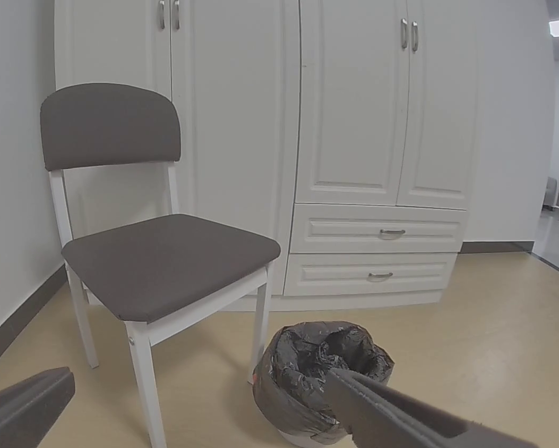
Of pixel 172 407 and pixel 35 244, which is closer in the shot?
pixel 172 407

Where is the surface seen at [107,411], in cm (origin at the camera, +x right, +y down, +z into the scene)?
(-41.4, 49.4, 52.2)

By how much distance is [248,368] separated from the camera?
2.575ft

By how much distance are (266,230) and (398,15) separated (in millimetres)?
891

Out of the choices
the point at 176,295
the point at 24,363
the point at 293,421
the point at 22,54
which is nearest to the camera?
the point at 176,295

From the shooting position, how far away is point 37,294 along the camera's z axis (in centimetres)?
79.7

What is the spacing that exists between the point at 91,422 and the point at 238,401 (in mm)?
396

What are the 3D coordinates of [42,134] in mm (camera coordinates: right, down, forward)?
(-490, -207, 430)

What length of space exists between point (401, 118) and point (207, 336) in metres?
1.015

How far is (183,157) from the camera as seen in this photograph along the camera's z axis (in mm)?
824

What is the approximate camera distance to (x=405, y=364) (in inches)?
34.41

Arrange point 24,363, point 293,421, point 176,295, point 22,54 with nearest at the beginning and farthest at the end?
point 176,295
point 293,421
point 24,363
point 22,54

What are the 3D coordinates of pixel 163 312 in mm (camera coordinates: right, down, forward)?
(-158, 125, 348)

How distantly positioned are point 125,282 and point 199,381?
0.488m

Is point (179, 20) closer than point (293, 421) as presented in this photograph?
No

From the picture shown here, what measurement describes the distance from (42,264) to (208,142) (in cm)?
86.4

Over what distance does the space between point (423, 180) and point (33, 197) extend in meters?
1.525

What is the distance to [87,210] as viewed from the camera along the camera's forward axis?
2.594ft

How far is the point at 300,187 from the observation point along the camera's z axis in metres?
0.941

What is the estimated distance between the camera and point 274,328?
99.4 cm

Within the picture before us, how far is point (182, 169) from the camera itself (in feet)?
2.738

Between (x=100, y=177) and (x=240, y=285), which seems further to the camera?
(x=100, y=177)

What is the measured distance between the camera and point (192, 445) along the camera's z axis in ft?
1.664
